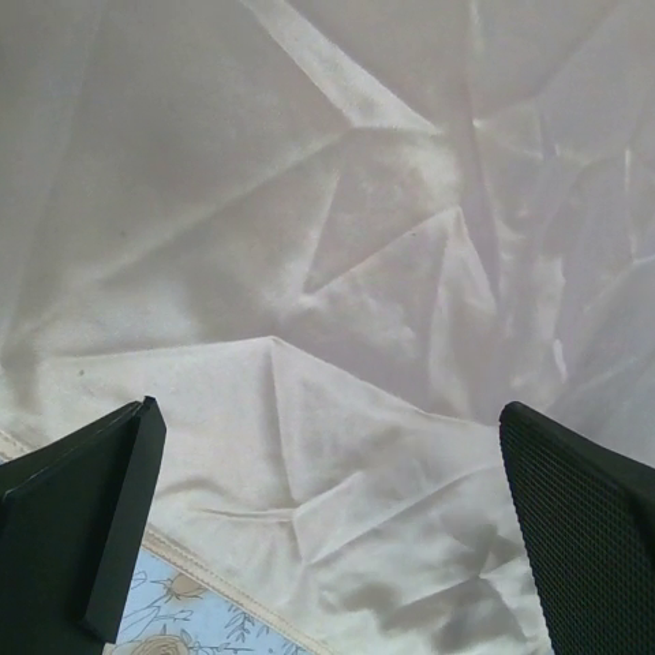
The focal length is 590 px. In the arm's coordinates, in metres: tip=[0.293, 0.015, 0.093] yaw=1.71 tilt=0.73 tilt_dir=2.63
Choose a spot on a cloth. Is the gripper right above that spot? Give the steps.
Cloth: pixel (359, 219)
Where the gripper would land: (224, 322)
Gap right in the picture ≈ 0.056 m
Gap up in the picture ≈ 0.036 m
Picture right, in the arm's axes = (cos(yaw), sin(yaw)) = (cos(1.71), sin(1.71)) = (-0.139, 0.990)
Picture up, in the arm's axes = (-sin(yaw), cos(yaw)) = (-0.990, -0.139)
Move = gap right · picture right + gap up · picture up = 0.056 · (-0.139, 0.990) + 0.036 · (-0.990, -0.139) = (-0.043, 0.050) m
New position = tip + move = (0.293, 0.015) + (-0.043, 0.050) = (0.250, 0.065) m
Length of the move = √((-0.043)² + 0.050²) = 0.066 m
Lined up (within 0.02 m)? 0.066 ≥ 0.02, so no
